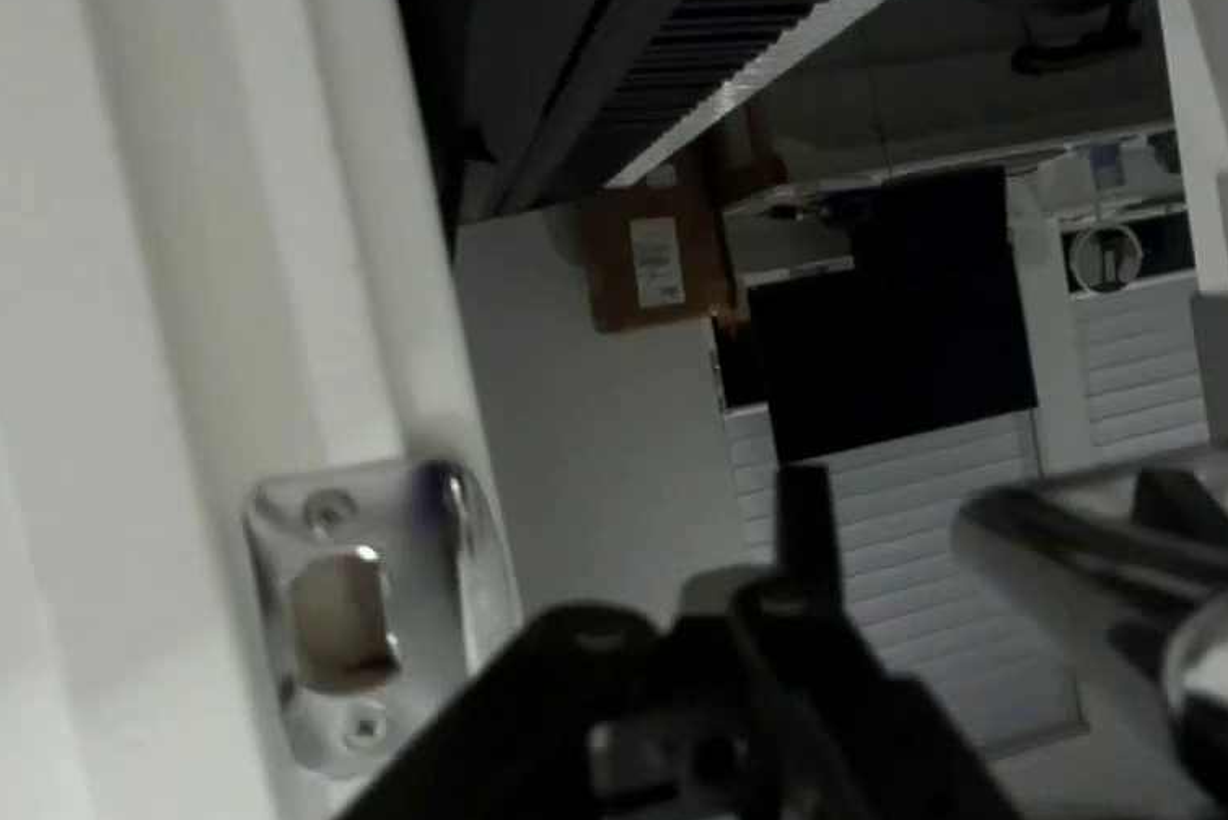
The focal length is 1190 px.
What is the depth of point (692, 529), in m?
3.396
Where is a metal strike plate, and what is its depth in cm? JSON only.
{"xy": [427, 556], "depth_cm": 22.0}
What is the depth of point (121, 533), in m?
0.204
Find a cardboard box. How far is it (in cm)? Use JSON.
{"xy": [662, 245], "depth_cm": 300.7}
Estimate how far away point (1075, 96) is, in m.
3.083
